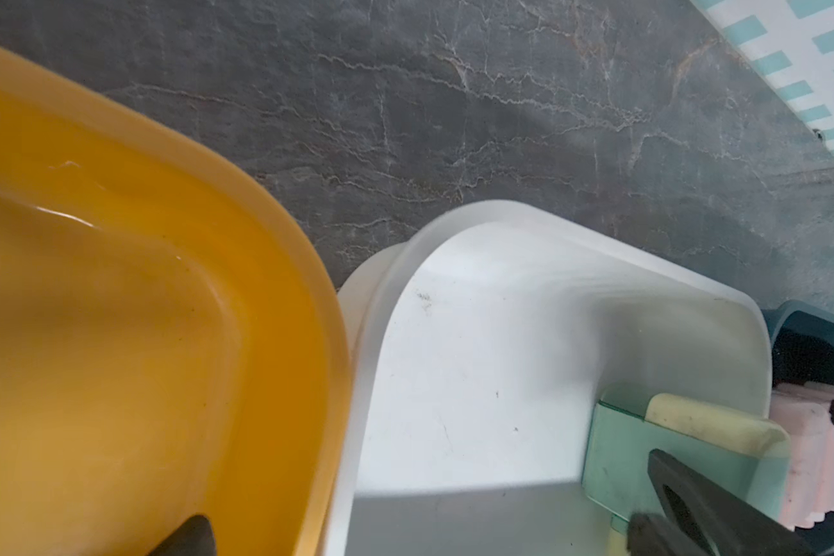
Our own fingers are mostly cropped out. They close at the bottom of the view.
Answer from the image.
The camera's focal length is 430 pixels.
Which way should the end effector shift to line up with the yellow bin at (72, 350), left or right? Left
